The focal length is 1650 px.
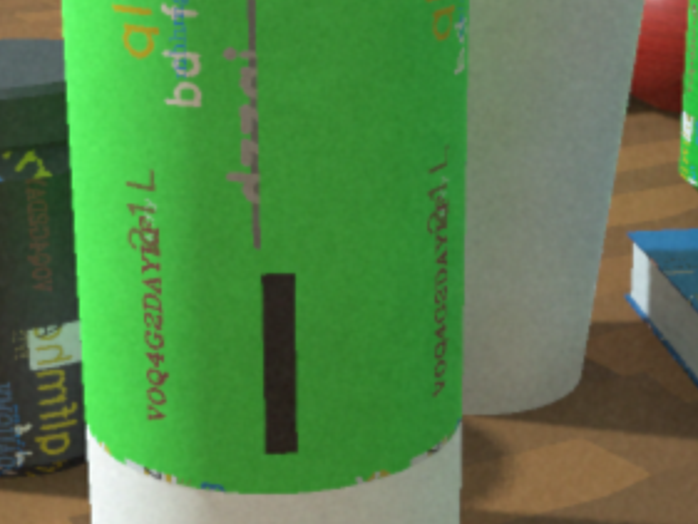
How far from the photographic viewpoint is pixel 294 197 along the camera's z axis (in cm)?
28.3

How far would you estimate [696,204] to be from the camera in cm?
58.7

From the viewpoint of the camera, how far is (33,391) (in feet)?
1.247

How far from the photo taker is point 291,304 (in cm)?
28.9

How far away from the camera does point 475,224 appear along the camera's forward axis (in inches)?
15.83

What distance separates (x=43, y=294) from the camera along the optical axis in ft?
1.224

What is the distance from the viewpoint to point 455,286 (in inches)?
12.35

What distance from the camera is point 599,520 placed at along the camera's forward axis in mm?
375
